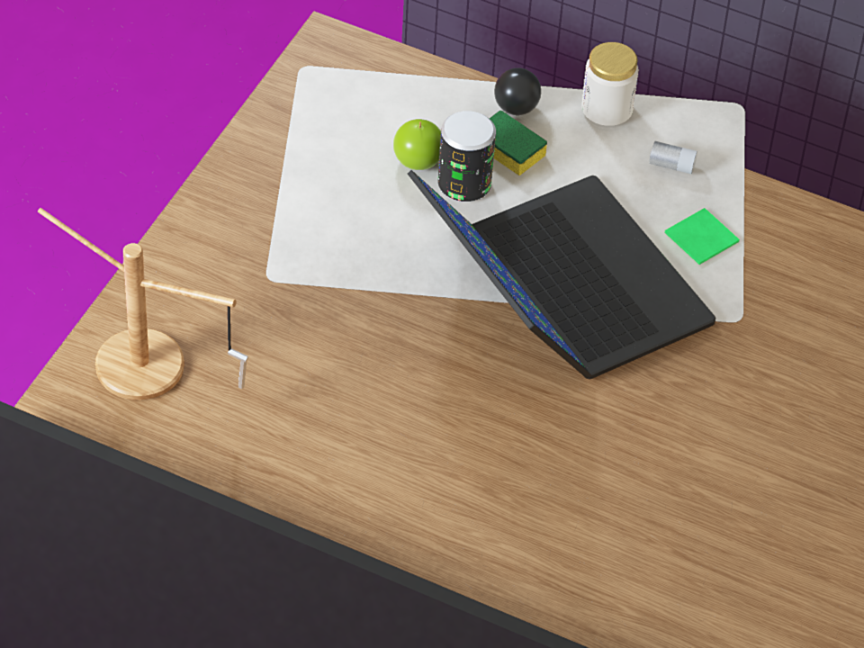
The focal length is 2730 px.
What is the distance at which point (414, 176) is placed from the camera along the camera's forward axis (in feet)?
11.626

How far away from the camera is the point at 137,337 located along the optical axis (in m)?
3.468

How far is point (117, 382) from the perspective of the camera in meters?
3.497

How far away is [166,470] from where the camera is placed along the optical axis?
342.6cm

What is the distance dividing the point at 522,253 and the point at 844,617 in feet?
2.249

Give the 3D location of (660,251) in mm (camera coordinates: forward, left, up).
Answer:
(3686, -308, 98)

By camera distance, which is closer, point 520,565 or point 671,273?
point 520,565

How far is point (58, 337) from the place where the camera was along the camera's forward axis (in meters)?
4.464

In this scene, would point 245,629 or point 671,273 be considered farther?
point 671,273

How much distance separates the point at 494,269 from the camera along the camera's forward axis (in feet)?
11.440

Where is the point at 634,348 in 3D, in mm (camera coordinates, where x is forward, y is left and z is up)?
(3572, -265, -32)

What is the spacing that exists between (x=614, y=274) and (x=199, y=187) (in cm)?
58.2

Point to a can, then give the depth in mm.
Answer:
(466, 156), 3671 mm

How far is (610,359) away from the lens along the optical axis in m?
3.558

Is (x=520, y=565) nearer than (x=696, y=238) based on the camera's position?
Yes

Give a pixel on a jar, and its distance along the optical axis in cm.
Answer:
(610, 84), 378.6 cm

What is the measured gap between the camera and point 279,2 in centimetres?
500.6

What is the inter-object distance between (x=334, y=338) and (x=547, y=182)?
1.349ft

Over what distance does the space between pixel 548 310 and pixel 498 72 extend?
0.889 m
